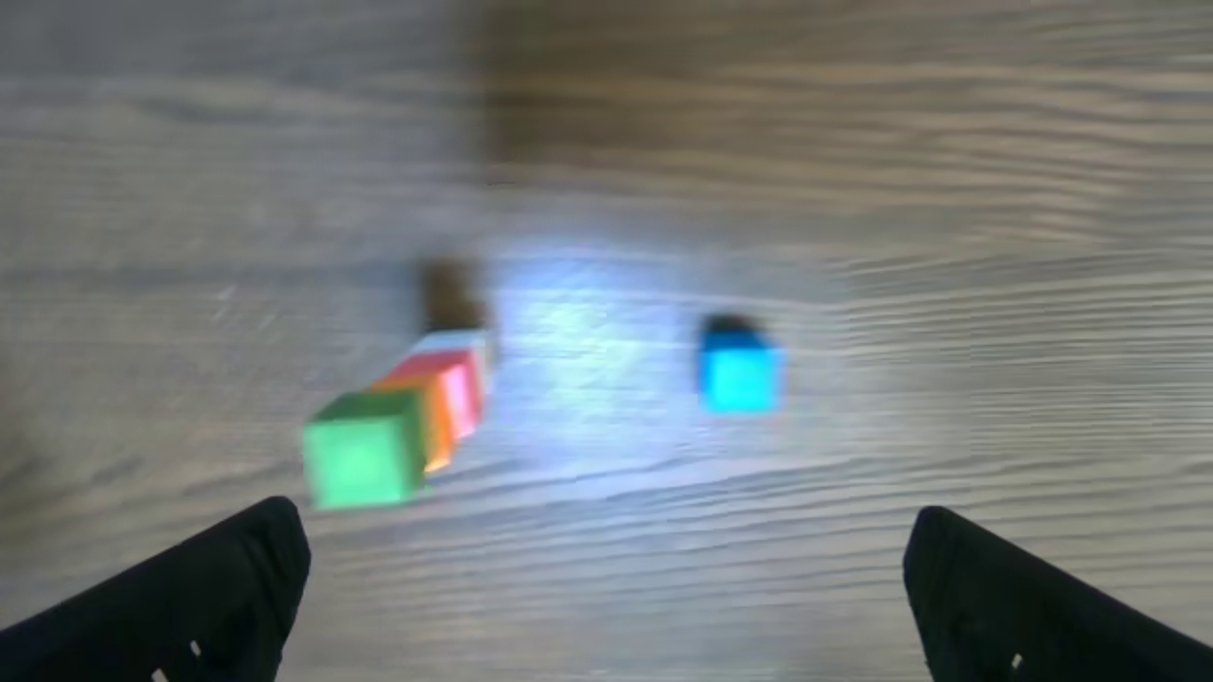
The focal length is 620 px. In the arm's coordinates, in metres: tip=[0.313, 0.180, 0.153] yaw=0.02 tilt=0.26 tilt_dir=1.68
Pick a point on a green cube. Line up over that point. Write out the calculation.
Green cube: at (361, 455)
Going straight down, the gripper lands at: (618, 325)
Gap right in the picture: about -0.068 m
Gap up in the picture: about -0.017 m
Picture right, in the arm's axes = (cos(yaw), sin(yaw)) = (cos(0.02), sin(0.02)) = (1.000, 0.020)
Picture up, in the arm's axes = (-sin(yaw), cos(yaw)) = (-0.020, 1.000)
Move = gap right * picture right + gap up * picture up = -0.068 * (1.000, 0.020) + (-0.017) * (-0.020, 1.000) = (-0.068, -0.018) m
New position = tip + move = (0.313, 0.180) + (-0.068, -0.018) = (0.245, 0.162) m
Distance to move = sqrt((-0.068)^2 + (-0.018)^2) = 0.070 m
Lined up before moving (within 0.02 m)? 0.070 >= 0.02, so no
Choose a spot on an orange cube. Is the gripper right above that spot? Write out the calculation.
Orange cube: at (434, 413)
Going straight down, the gripper lands at: (618, 325)
Gap right in the picture: about -0.057 m
Gap up in the picture: about -0.015 m
Picture right, in the arm's axes = (cos(yaw), sin(yaw)) = (cos(0.02), sin(0.02)) = (1.000, 0.020)
Picture up, in the arm's axes = (-sin(yaw), cos(yaw)) = (-0.020, 1.000)
Move = gap right * picture right + gap up * picture up = -0.057 * (1.000, 0.020) + (-0.015) * (-0.020, 1.000) = (-0.057, -0.016) m
New position = tip + move = (0.313, 0.180) + (-0.057, -0.016) = (0.256, 0.164) m
Distance to move = sqrt((-0.057)^2 + (-0.016)^2) = 0.059 m
Lined up (within 0.02 m)? 0.059 >= 0.02, so no
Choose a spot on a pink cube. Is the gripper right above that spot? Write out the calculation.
Pink cube: at (461, 366)
Going straight down, the gripper lands at: (618, 325)
Gap right in the picture: about -0.057 m
Gap up in the picture: about -0.008 m
Picture right, in the arm's axes = (cos(yaw), sin(yaw)) = (cos(0.02), sin(0.02)) = (1.000, 0.020)
Picture up, in the arm's axes = (-sin(yaw), cos(yaw)) = (-0.020, 1.000)
Move = gap right * picture right + gap up * picture up = -0.057 * (1.000, 0.020) + (-0.008) * (-0.020, 1.000) = (-0.057, -0.009) m
New position = tip + move = (0.313, 0.180) + (-0.057, -0.009) = (0.256, 0.171) m
Distance to move = sqrt((-0.057)^2 + (-0.009)^2) = 0.058 m
Lined up (within 0.02 m)? 0.058 >= 0.02, so no
